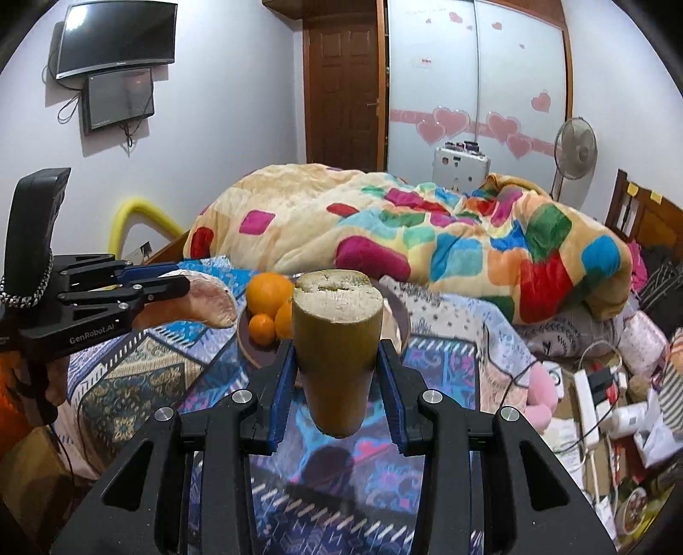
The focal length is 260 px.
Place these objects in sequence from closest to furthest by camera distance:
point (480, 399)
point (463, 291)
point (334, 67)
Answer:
point (480, 399), point (463, 291), point (334, 67)

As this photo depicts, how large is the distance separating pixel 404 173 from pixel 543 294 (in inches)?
68.43

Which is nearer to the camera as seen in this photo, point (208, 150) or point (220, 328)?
point (220, 328)

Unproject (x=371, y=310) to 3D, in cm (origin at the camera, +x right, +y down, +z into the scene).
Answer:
(1.4, 1.0, 9.7)

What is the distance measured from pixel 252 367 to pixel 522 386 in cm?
45.3

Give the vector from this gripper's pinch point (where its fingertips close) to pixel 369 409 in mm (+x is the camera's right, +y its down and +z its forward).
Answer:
(32, 77, 89)

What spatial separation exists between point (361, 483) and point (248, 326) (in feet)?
0.674

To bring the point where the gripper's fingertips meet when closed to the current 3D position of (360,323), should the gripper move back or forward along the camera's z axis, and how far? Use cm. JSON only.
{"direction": "back", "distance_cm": 3.8}

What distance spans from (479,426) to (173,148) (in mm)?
1701

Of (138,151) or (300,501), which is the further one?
(138,151)

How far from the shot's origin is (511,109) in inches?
50.56

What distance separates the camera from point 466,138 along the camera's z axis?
157.1 centimetres

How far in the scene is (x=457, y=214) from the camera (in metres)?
0.867

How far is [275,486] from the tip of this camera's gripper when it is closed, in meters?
0.129

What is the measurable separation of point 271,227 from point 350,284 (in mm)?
567

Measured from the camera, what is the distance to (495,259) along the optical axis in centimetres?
49.7

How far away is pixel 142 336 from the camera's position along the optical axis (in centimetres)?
28.8

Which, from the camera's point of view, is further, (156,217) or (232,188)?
(156,217)

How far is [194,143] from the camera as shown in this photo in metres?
1.326

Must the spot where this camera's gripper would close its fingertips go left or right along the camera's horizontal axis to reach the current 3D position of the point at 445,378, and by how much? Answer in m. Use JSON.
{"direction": "right", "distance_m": 0.112}

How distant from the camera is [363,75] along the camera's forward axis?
6.497 ft

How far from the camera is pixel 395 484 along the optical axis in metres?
0.155

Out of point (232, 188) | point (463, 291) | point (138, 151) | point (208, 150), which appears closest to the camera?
point (463, 291)

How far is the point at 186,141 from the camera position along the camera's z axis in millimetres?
1260

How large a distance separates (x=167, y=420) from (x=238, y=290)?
1.101 feet

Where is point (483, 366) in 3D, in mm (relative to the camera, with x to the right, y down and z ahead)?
(168, 94, 251)

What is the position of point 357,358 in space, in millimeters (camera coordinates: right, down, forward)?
(9, 29, 98)
